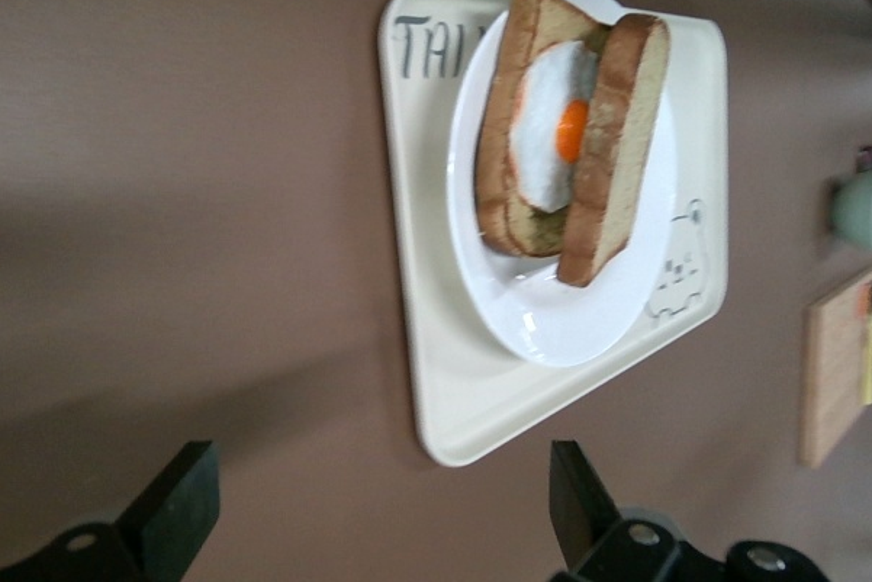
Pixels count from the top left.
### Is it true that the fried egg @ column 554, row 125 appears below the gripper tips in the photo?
No.

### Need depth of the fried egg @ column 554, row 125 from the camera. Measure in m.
Maybe 0.291 m.

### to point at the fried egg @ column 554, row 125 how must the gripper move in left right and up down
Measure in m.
0.080 m to the right and 0.110 m up.

